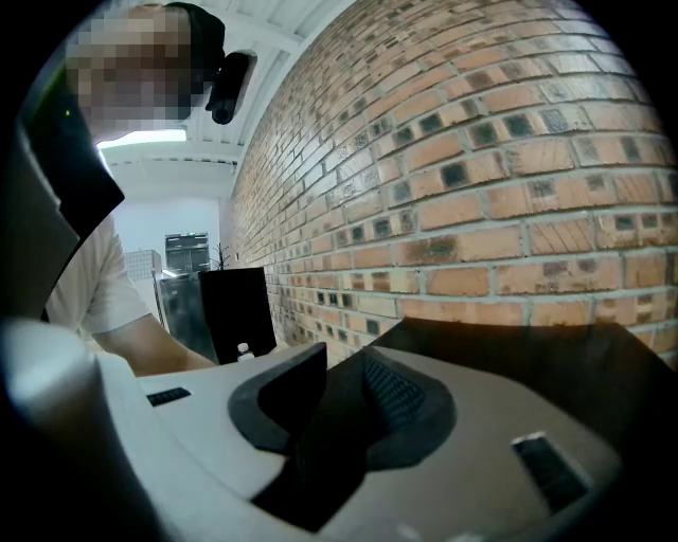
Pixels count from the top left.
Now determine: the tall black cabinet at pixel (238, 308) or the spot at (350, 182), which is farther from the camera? tall black cabinet at pixel (238, 308)
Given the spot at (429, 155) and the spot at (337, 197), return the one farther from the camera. spot at (337, 197)
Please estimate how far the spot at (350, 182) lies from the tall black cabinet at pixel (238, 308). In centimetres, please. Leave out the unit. 66.0
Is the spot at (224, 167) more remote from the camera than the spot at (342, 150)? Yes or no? Yes.
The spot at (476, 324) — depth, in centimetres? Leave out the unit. 21.6
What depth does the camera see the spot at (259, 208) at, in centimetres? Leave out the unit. 102.3
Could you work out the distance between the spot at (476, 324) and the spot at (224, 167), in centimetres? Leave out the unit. 307.8
